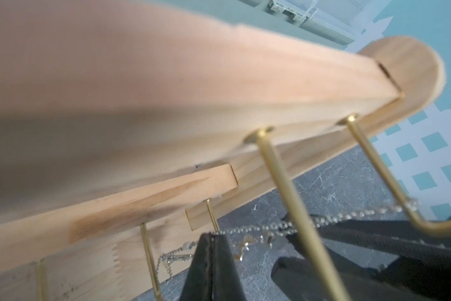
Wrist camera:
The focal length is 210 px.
1. What lateral offset separates the end gold hook at (383,170) from the gripper's fingertips? A rough figure will do. Tell me briefly.
Just about 47 millimetres right.
2. Determine the vertical component, in the gripper camera image, of the end gold hook at (383,170)'s offset from the gripper's pointing line. A rough figure will do. Answer in a sentence.
That's 52 millimetres up, gripper frame.
